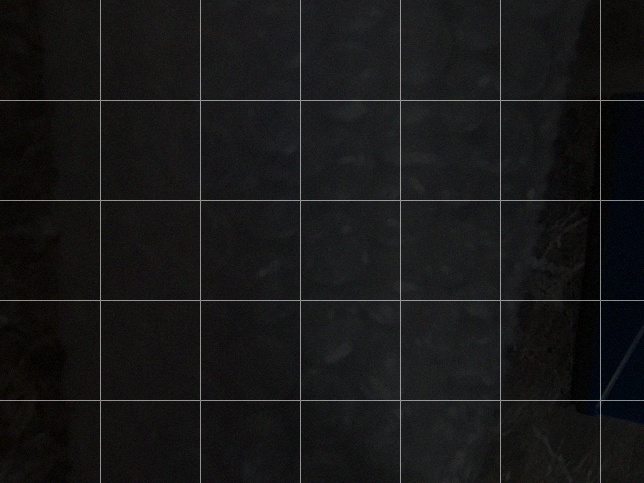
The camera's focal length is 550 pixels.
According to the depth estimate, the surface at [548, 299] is 0.281 metres from the camera.
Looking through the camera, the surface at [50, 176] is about 0.100 metres away.
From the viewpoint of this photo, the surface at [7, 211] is 0.095 metres away.
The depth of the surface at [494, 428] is 0.254 metres.
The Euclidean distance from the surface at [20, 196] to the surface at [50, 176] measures 0.007 metres.
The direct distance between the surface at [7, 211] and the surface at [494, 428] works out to 0.220 metres.
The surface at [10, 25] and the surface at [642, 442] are 0.453 metres apart.
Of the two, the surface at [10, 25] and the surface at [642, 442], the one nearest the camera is the surface at [10, 25].
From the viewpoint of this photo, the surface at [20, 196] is 0.096 metres away.
